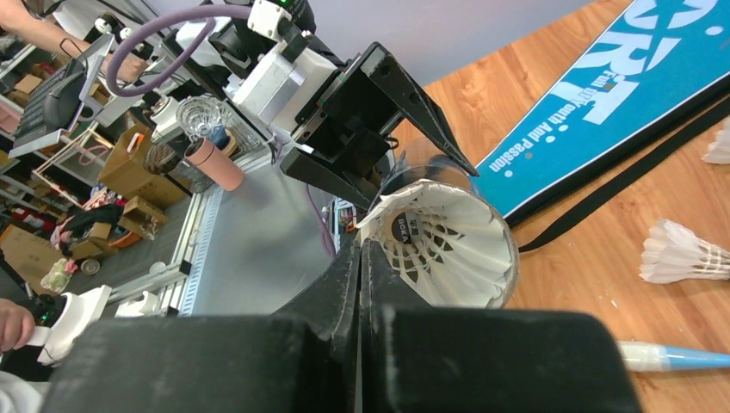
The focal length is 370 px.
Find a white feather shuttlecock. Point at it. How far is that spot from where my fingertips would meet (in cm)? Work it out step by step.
Where the fingertips would meet: pixel (346, 249), depth ≈ 14.9 cm
White feather shuttlecock: pixel (680, 257), depth ≈ 33.5 cm
Forward = object depth - fingertip depth = 33.5 - 14.9 = 18.6 cm
Right of the fingertips ≈ 29.9 cm
Down from the fingertips ≈ 3.1 cm
Distance = √(forward² + right² + down²) = √(18.6² + 29.9² + 3.1²) = 35.3 cm
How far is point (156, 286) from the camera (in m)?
0.83
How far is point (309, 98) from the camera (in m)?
0.27
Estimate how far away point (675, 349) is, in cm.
32.2
